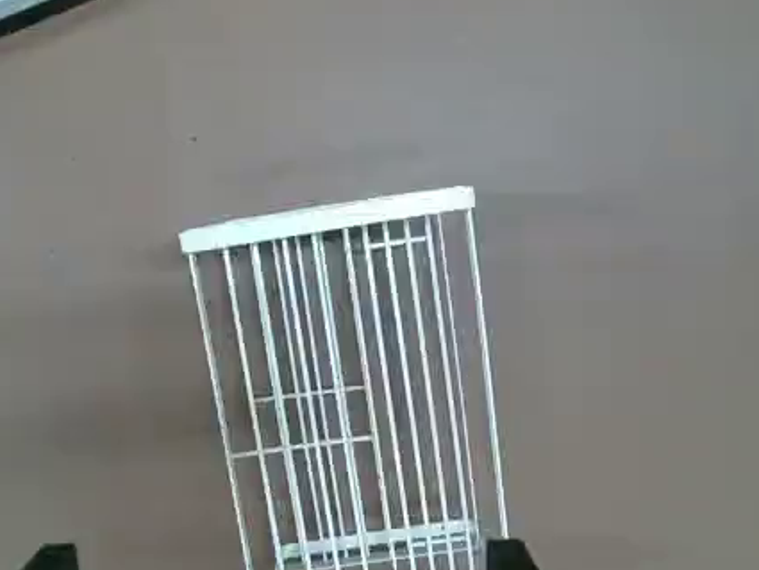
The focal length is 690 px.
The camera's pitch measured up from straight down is 8°.
